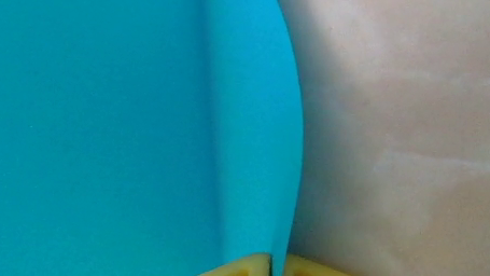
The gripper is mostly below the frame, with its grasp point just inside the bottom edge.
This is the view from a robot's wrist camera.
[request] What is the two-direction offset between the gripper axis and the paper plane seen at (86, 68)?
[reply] It's 4.5 cm left and 3.8 cm up in the gripper's frame.
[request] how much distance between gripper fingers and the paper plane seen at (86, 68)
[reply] That's about 6.6 cm.
